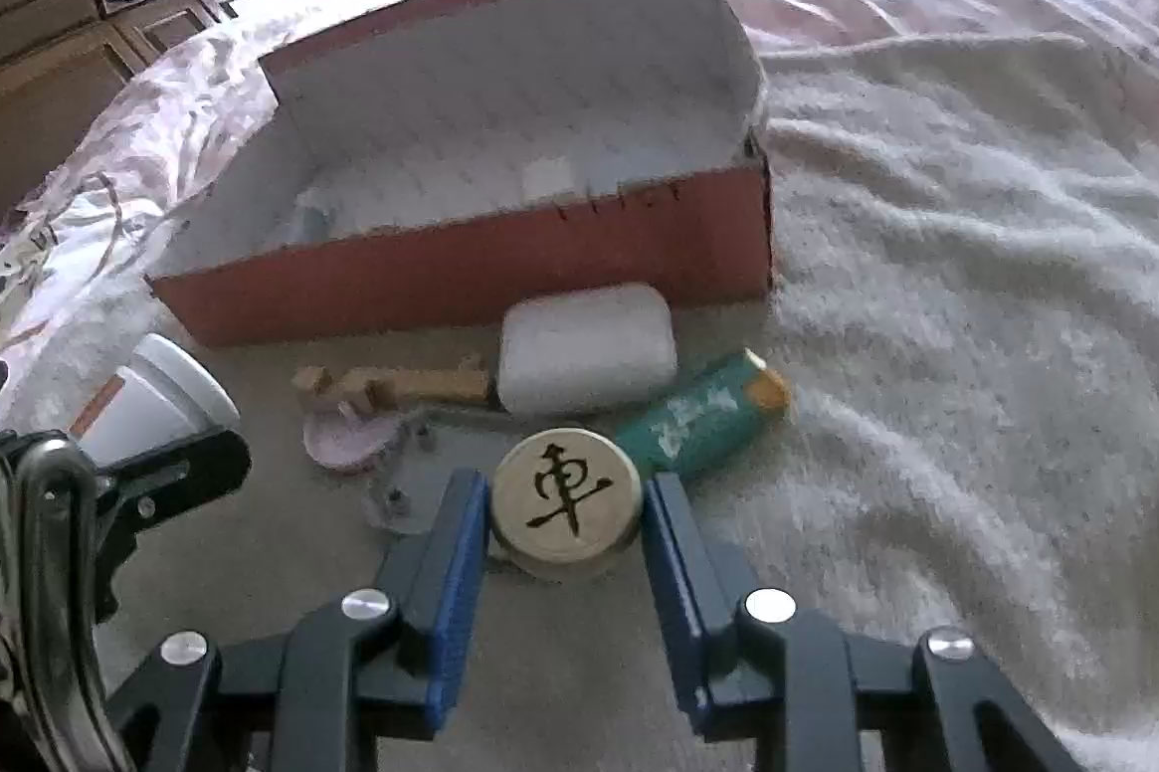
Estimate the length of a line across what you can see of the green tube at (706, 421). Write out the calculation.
Actual size ≈ 2.3 cm
Endpoints: (682, 387), (730, 454)
Size in the image = sqrt((730 - 682)^2 + (454 - 387)^2) = 82 px
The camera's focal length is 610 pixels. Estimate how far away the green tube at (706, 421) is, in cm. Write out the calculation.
Distance from the camera = focal length * actual size / size in the image = 610 * 2.3 / 82 = 17.1 cm
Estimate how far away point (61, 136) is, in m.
0.775
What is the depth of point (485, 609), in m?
0.151
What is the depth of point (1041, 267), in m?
0.163
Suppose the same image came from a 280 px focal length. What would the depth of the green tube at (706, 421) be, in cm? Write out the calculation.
Distance from the camera = focal length * actual size / size in the image = 280 * 2.3 / 82 = 7.9 cm
